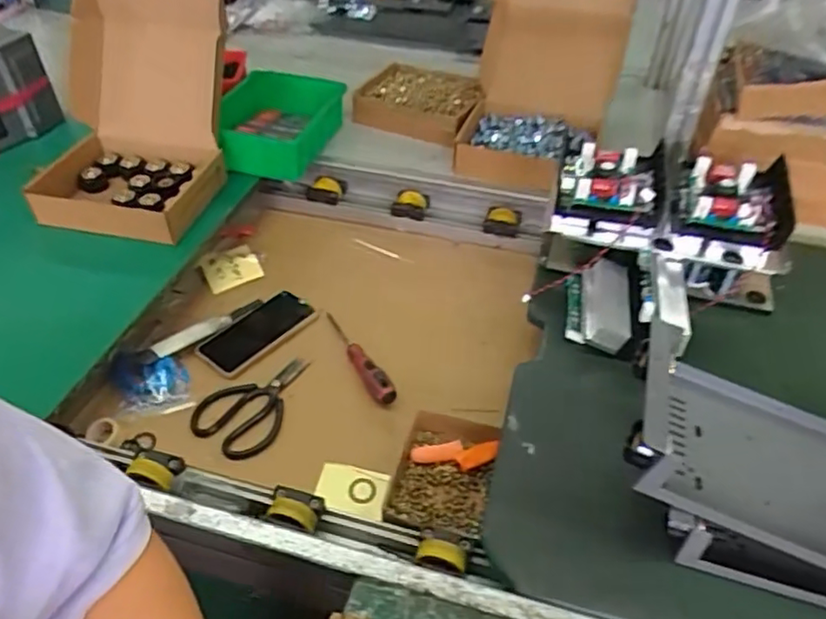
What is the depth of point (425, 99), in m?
1.057
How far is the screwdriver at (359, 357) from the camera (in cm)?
78.8
